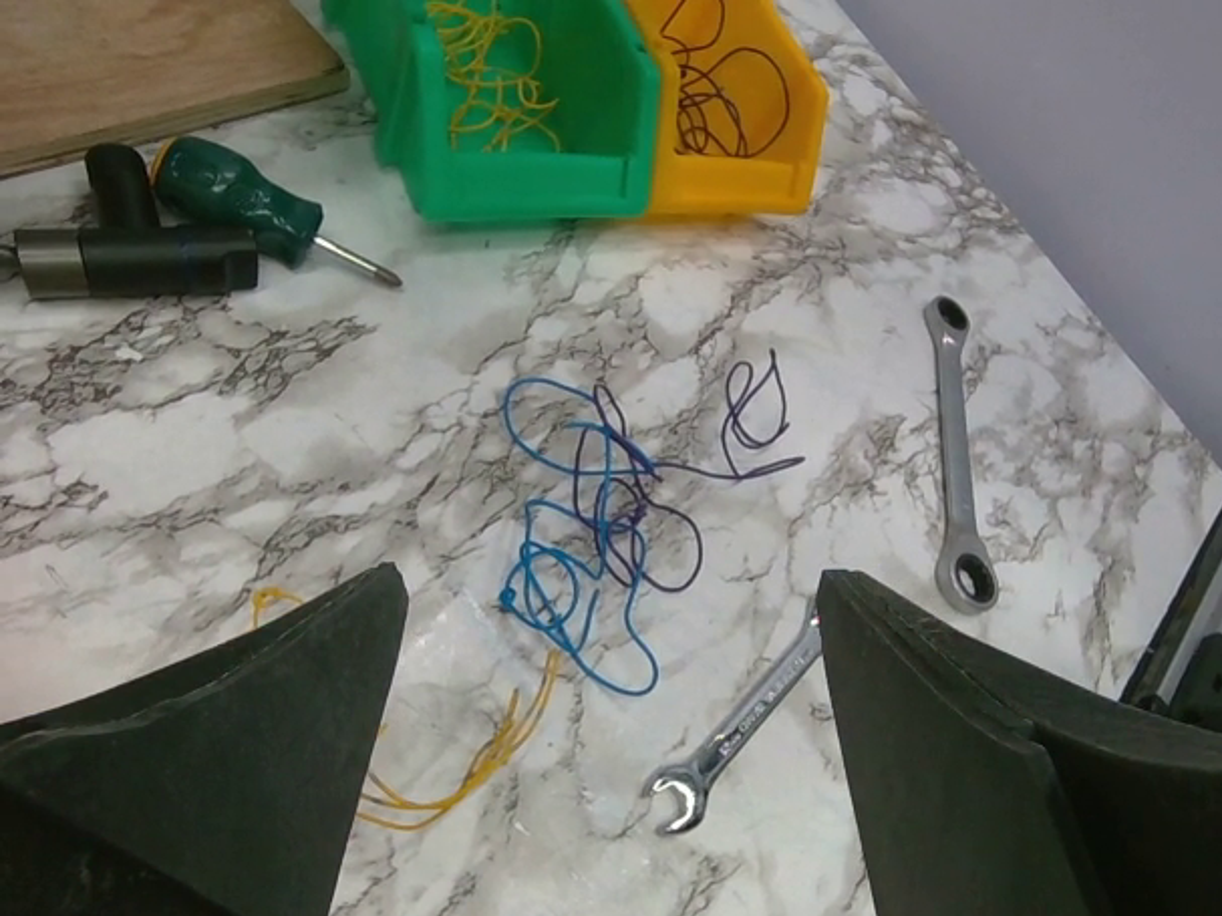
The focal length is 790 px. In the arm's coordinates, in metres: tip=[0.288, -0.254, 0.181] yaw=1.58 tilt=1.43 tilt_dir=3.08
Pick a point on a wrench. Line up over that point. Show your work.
Wrench: pixel (963, 572)
Going straight down, the gripper lands at: (430, 759)
Error right in the picture: about 0.280 m
Error up in the picture: about 0.127 m
Picture right, in the arm's axes = (cos(yaw), sin(yaw)) = (cos(1.58), sin(1.58)) = (-0.009, 1.000)
Picture up, in the arm's axes = (-sin(yaw), cos(yaw)) = (-1.000, -0.009)
Move = error right * picture right + error up * picture up = 0.280 * (-0.009, 1.000) + 0.127 * (-1.000, -0.009) = (-0.130, 0.279) m
Goal = tip + move = (0.288, -0.254) + (-0.130, 0.279) = (0.158, 0.025) m
Distance to move = sqrt((-0.130)^2 + 0.279^2) = 0.308 m
Lined up to begin with (within 0.02 m)? 0.308 >= 0.02, so no
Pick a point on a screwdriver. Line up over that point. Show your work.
Screwdriver: pixel (204, 180)
Going straight down, the gripper lands at: (430, 759)
Error right in the picture: about -0.122 m
Error up in the picture: about 0.195 m
Picture right, in the arm's axes = (cos(yaw), sin(yaw)) = (cos(1.58), sin(1.58)) = (-0.009, 1.000)
Picture up, in the arm's axes = (-sin(yaw), cos(yaw)) = (-1.000, -0.009)
Move = error right * picture right + error up * picture up = -0.122 * (-0.009, 1.000) + 0.195 * (-1.000, -0.009) = (-0.194, -0.124) m
Goal = tip + move = (0.288, -0.254) + (-0.194, -0.124) = (0.094, -0.378) m
Distance to move = sqrt((-0.194)^2 + (-0.124)^2) = 0.230 m
Lined up to begin with (within 0.02 m)? 0.230 >= 0.02, so no
